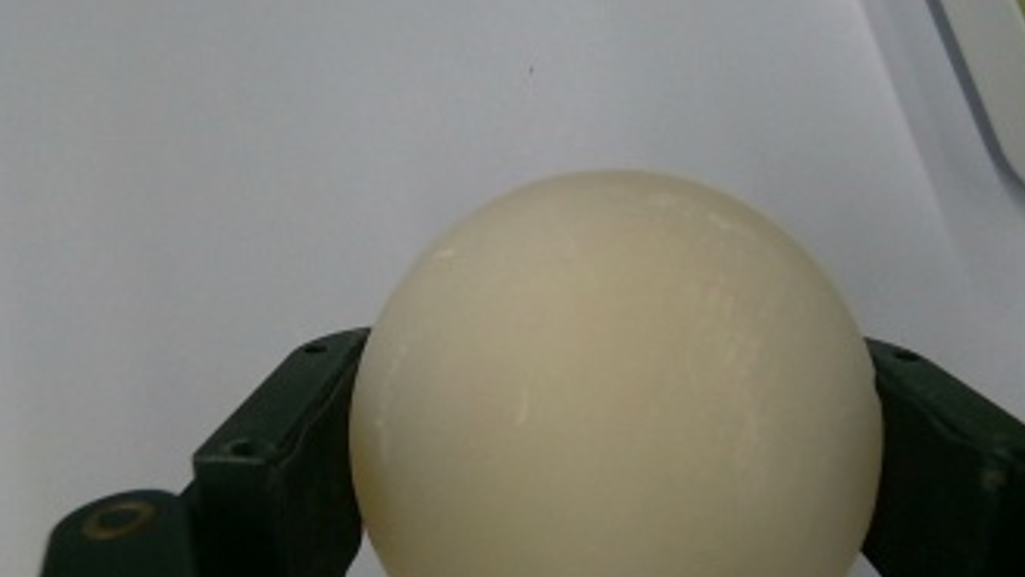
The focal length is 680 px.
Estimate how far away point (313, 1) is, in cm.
17.4
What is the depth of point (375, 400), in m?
0.07
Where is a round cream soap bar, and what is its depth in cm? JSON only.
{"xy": [618, 422], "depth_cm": 6.4}
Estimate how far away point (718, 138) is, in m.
0.16
